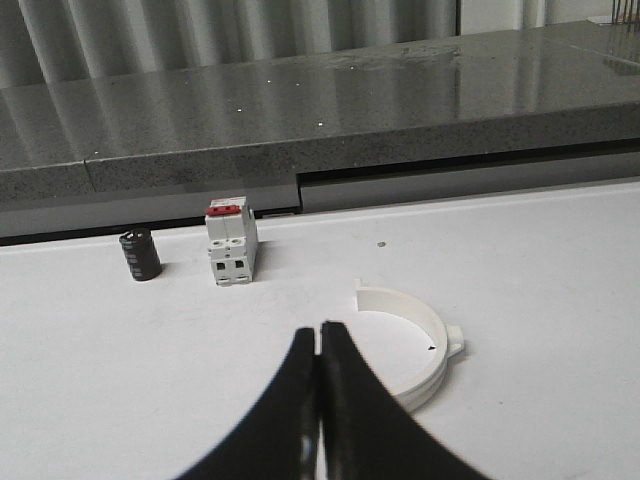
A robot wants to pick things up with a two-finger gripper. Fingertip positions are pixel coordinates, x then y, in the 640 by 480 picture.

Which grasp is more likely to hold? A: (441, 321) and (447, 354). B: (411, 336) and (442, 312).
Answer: B

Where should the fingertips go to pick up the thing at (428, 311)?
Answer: [[417, 338], [466, 328]]

